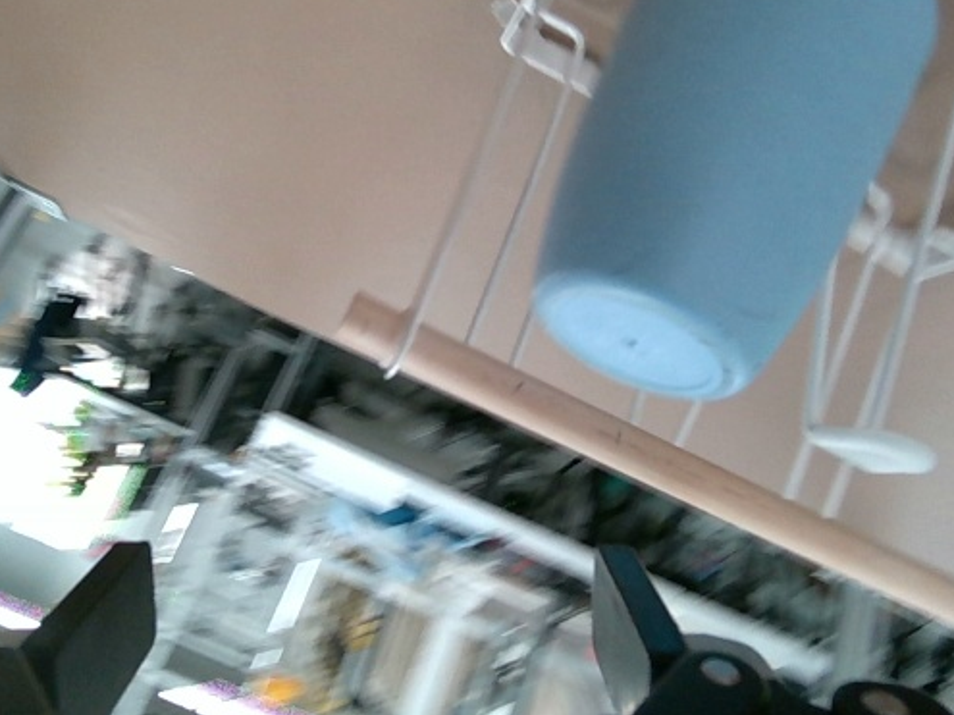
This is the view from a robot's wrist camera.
Operator: Give me the side offset to the light-blue cup, measured from the fingertips.
Robot: 76 mm right.
Operator: Does the cup holder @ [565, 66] lie on the left-hand or right-hand side of the gripper?
Robot: Right.
Operator: Tell me whether the hand should shift up or down, as the wrist camera sees it, to point at the cup holder.
Robot: Up.
Operator: what's the forward distance to the cup holder from the fingertips along the gripper's axis
Robot: 179 mm.
